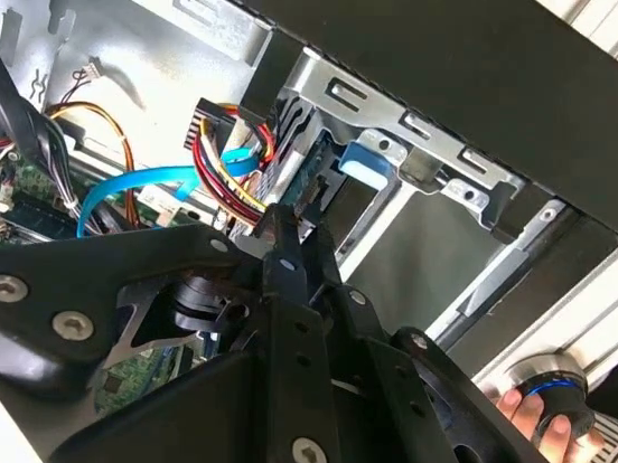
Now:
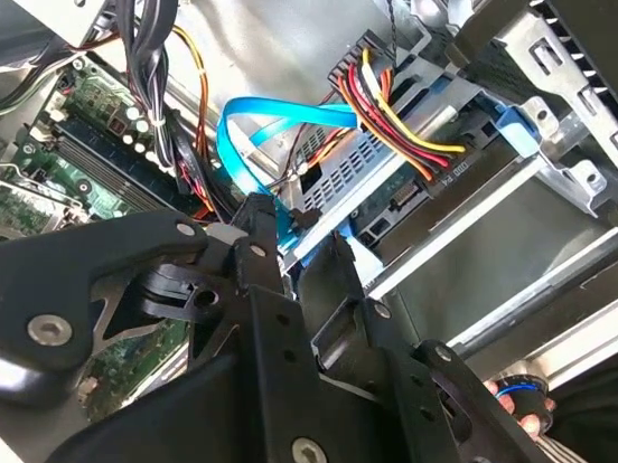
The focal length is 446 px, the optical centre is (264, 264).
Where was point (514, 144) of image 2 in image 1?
[361, 179]
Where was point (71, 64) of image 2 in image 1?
[6, 157]
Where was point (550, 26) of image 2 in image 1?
[334, 65]
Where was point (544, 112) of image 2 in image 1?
[385, 141]
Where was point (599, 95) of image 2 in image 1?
[424, 119]
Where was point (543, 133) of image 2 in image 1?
[394, 161]
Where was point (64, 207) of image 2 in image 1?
hidden
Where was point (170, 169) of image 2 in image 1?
hidden
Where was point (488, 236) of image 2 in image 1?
[429, 251]
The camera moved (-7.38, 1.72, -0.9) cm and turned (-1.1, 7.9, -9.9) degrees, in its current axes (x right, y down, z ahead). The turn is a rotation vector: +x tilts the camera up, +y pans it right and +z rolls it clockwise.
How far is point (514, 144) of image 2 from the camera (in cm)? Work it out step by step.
Match in image 1: (361, 179)
Lens distortion: small
Without the rotation = (361, 179) rotated by (1.1, -7.9, 9.9) degrees = (312, 185)
Parallax in x = 312 - 514 = -202 px
Pixels from centre = 312 - 264 = 48 px
Depth = (focal length · move right - pixels from centre · move ahead) / parallax = (446 · (-7.38) - 48 · (-0.9)) / (-202) = (-3291.48 - (-43.2)) / (-202) = -3248.28 / (-202) = 16.1 cm
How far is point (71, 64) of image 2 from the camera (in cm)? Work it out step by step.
Match in image 1: (6, 157)
Lens distortion: small
Without the rotation = (6, 157) rotated by (1.1, -7.9, 9.9) degrees = (-59, 85)
Parallax in x = -59 - 71 = -130 px
Pixels from centre = -59 - 264 = -323 px
Depth = (focal length · move right - pixels from centre · move ahead) / parallax = (446 · (-7.38) - (-323) · (-0.9)) / (-130) = (-3291.48 - 290.7) / (-130) = -3582.18 / (-130) = 27.6 cm
